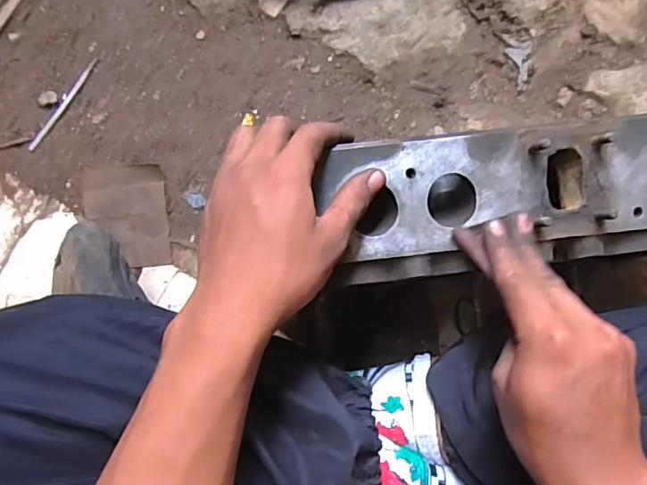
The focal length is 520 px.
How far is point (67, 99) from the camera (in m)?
0.501
